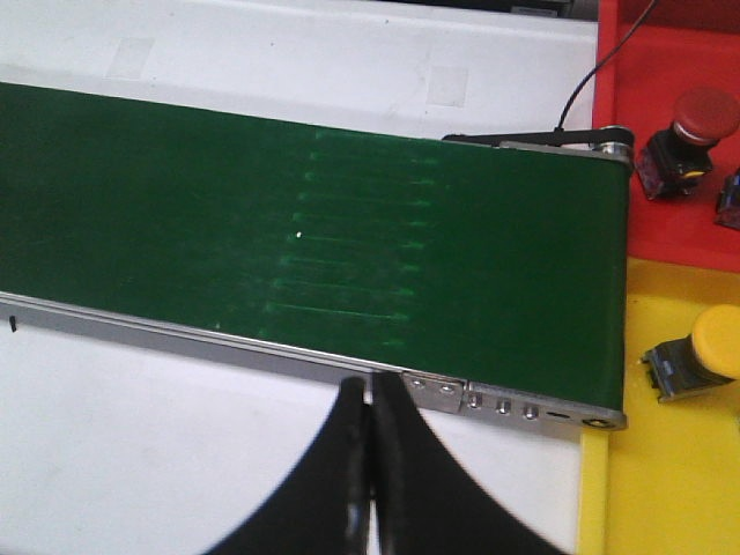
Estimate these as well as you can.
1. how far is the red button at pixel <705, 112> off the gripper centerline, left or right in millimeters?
right: 197
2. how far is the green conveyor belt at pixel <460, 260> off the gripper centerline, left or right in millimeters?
right: 49
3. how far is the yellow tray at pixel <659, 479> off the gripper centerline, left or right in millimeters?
right: 164
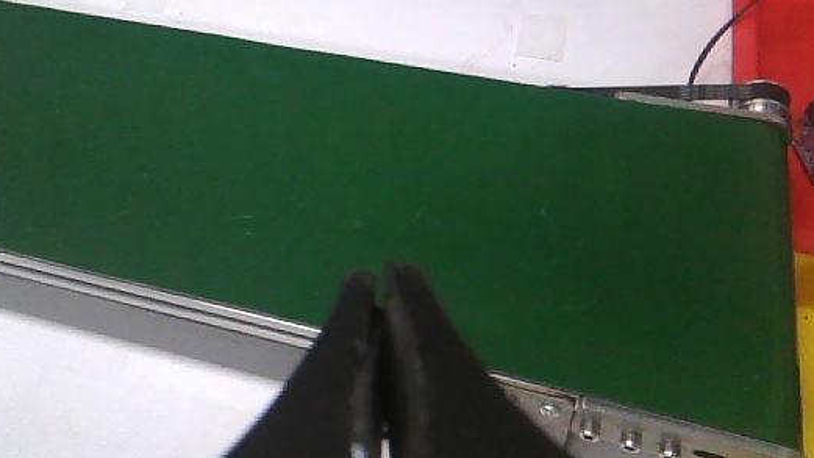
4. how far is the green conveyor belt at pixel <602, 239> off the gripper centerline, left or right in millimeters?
right: 90
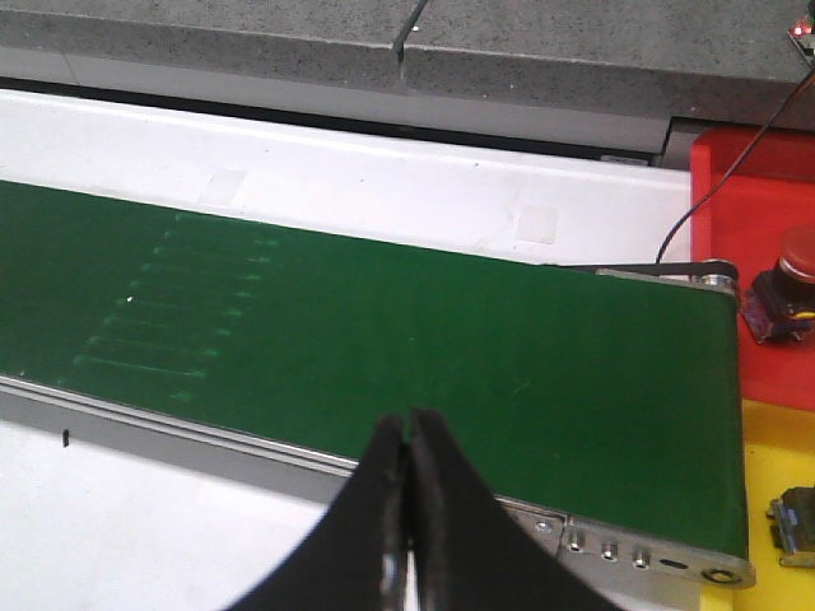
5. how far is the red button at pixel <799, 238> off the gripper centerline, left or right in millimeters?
right: 227
